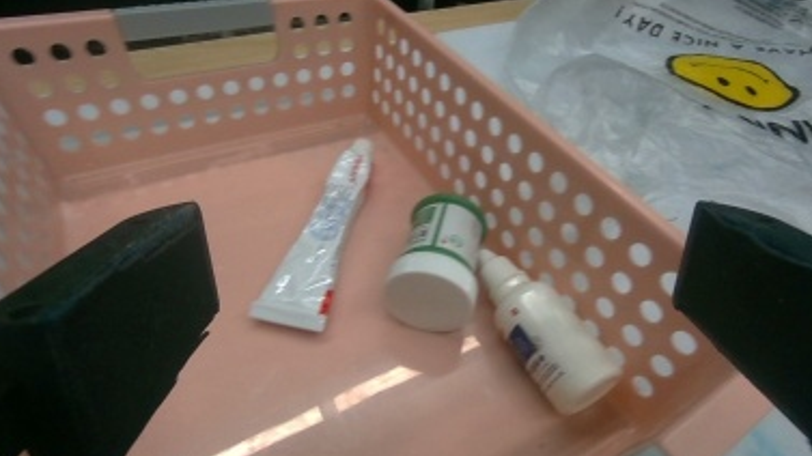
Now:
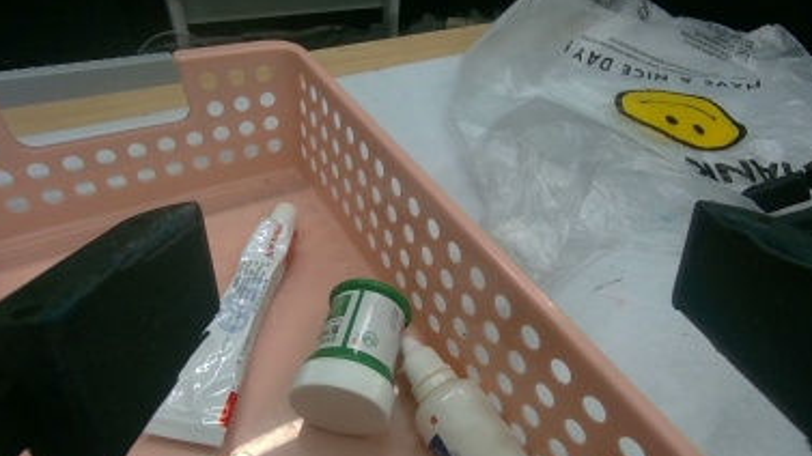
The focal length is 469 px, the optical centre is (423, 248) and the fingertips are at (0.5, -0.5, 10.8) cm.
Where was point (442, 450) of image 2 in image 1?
[522, 338]
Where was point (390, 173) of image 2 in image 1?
[472, 98]
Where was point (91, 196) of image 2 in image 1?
[190, 130]
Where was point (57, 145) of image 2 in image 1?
[167, 77]
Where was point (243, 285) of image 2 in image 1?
[332, 203]
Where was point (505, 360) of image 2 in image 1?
[582, 261]
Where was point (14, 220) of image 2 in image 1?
[126, 147]
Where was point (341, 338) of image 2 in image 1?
[430, 239]
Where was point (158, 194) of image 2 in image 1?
[245, 132]
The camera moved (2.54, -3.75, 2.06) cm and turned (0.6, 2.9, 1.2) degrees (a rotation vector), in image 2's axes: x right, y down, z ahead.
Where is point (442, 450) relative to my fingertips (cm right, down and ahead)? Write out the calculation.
In image 1: (522, 338)
Lens distortion: small
With the camera's turn undone = (522, 338) rotated by (-0.6, -2.9, -1.2) degrees = (500, 340)
Shift in y = 340 − 450 = -110 px
Pixels from centre = 340 − 248 = 92 px
Depth = (focal length × move down − pixels from centre × move ahead) / shift = (469 × (-3.75) − 92 × 2.06) / (-110) = (-1758.75 − 189.52) / (-110) = -1948.27 / (-110) = 17.7 cm
Right of the camera = (x − centre x) × depth / focal length = (442 − 423) × 17.7 / 469 = 0.7 cm
Down from the camera = (y − centre y) × depth / focal length = (450 − 248) × 17.7 / 469 = 7.6 cm
Offset = (right, down, depth) − fingertips = (0.7, 7.6, 17.7) − (0.5, -0.5, 10.8) = (0.2, 8.1, 6.9) cm
Is that point where the fingertips would close? no
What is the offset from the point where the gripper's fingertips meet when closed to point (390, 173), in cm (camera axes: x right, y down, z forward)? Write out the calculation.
In image 1: (472, 98)
Lens distortion: small
With the camera's turn undone = (472, 98) rotated by (-0.6, -2.9, -1.2) degrees = (445, 103)
Shift in y = 103 − 173 = -70 px
Pixels from centre = 103 − 248 = -145 px
Depth = (focal length × move down − pixels from centre × move ahead) / shift = (469 × (-3.75) − (-145) × 2.06) / (-70) = (-1758.75 − (-298.7)) / (-70) = -1460.05 / (-70) = 20.9 cm
Right of the camera = (x − centre x) × depth / focal length = (390 − 423) × 20.9 / 469 = -1.5 cm
Down from the camera = (y − centre y) × depth / focal length = (173 − 248) × 20.9 / 469 = -3.3 cm
Offset = (right, down, depth) − fingertips = (-1.5, -3.3, 20.9) − (0.5, -0.5, 10.8) = (-2.0, -2.8, 10.1) cm
Is that point where the fingertips would close? no
